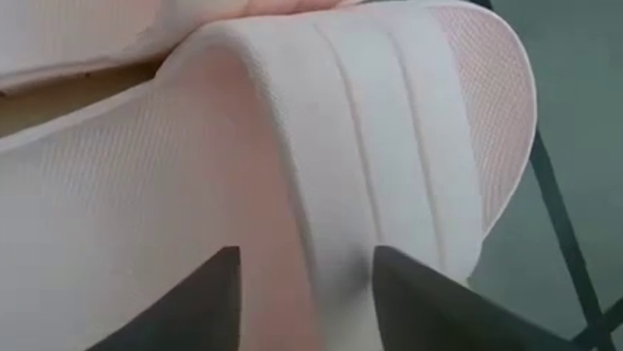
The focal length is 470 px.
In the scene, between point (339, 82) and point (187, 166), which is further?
point (187, 166)

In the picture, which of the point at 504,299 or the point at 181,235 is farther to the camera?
the point at 504,299

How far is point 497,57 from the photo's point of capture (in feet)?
0.58

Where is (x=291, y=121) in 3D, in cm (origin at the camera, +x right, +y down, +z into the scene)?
(-0.5, -1.3, 11.2)

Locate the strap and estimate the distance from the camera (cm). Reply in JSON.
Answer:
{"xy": [352, 165], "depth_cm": 12.2}

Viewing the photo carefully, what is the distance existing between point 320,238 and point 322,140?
0.078 feet

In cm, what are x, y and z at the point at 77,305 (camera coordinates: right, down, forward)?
(-7.2, 4.0, 13.9)

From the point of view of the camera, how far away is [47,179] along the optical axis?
13.5cm

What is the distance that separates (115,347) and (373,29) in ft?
0.35

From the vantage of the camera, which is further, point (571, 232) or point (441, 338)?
point (571, 232)

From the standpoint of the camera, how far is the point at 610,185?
5.273ft

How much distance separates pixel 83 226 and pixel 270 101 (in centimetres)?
7.4

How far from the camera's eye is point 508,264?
4.694 ft

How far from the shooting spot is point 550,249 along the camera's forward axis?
4.920 ft

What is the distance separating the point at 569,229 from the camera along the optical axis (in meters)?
1.53

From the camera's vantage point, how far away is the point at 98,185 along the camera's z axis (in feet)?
0.46

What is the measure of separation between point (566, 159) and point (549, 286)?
0.39 metres

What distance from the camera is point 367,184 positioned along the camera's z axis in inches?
4.91
